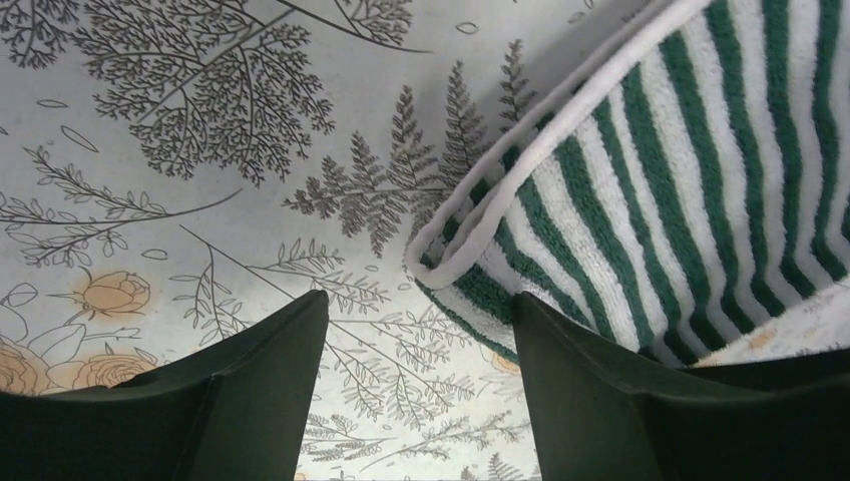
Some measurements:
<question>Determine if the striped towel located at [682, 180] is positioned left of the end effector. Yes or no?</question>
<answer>no</answer>
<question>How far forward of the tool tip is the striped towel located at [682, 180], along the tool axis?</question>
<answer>about 4 centimeters</answer>
